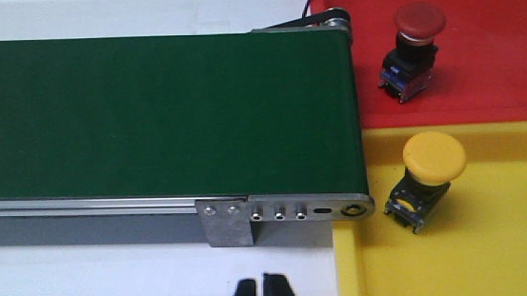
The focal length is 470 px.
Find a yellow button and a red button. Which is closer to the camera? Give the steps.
Yellow button: pixel (434, 154), depth ~ 29.5 cm
Red button: pixel (420, 20), depth ~ 36.0 cm
Compare the depths: 29.5 < 36.0
Closer to the camera: yellow button
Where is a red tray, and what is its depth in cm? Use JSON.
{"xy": [501, 56], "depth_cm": 44.0}
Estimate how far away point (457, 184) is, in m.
0.37
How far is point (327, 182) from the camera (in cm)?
29.8
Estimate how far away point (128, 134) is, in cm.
32.6
